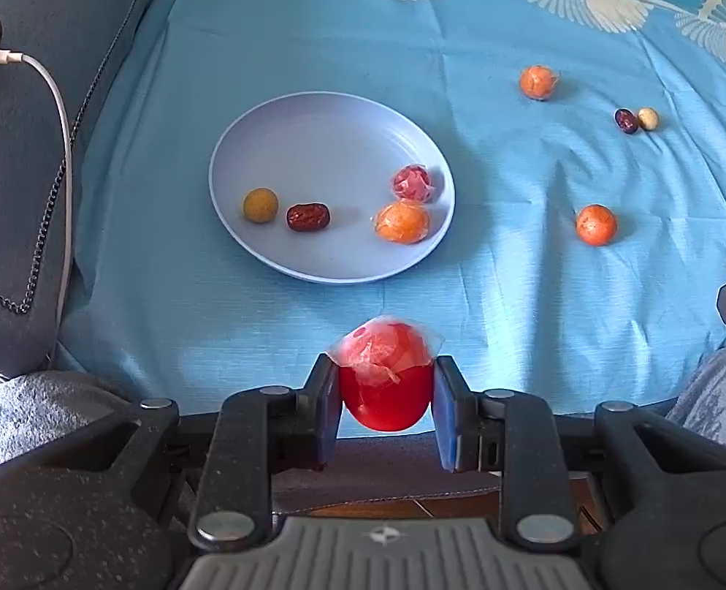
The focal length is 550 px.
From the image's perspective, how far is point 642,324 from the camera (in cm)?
41.2

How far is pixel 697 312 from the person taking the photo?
42.6cm

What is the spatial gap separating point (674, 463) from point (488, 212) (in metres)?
0.39

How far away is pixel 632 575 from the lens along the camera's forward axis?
50 mm

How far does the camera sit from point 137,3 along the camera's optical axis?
490mm

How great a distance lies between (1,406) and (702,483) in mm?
335

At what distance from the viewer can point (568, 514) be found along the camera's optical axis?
6.5 centimetres

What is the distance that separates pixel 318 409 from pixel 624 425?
0.198 feet

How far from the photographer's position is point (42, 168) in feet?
1.03

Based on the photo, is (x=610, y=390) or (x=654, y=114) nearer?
(x=610, y=390)

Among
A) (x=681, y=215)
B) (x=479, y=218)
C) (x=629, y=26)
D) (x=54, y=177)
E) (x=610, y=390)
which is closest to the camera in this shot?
(x=54, y=177)

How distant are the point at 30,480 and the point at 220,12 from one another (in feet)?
1.91

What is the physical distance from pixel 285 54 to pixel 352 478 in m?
0.40

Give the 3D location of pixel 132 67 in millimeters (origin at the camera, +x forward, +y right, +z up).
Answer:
(468, -230, 217)

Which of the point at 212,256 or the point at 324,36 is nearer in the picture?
the point at 212,256

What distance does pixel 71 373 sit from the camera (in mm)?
318

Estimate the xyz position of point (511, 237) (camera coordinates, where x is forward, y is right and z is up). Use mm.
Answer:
(433, 122, 46)

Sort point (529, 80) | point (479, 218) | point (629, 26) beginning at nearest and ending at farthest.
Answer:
point (479, 218)
point (529, 80)
point (629, 26)

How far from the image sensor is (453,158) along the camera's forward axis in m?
0.48

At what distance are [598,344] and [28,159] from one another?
1.426ft

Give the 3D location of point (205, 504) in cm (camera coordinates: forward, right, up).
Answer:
(6.8, -2.1, -2.9)

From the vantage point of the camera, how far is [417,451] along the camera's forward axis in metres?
0.36

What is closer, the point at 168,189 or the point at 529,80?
the point at 168,189
